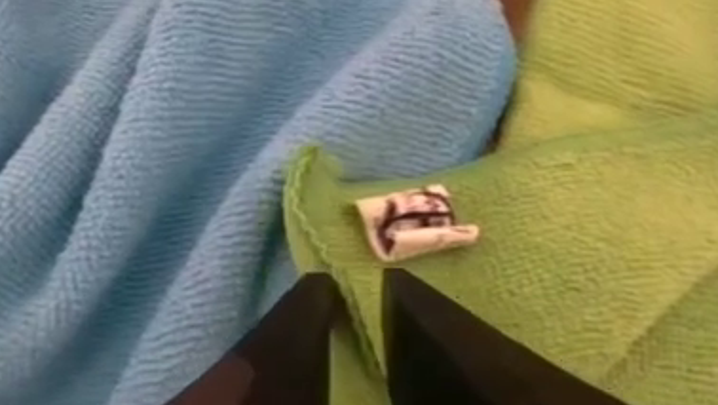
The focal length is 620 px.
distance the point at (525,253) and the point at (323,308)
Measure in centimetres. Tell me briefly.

The Euclidean distance from the point at (525,253) to the point at (323,308) measures 6.3 cm.

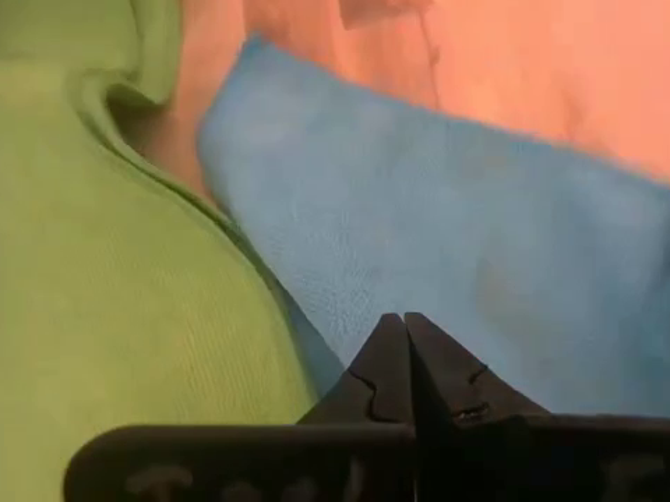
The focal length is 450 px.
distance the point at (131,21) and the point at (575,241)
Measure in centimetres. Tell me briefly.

The Euclidean distance from the point at (131,21) to the point at (575,241) measures 21.3 cm.

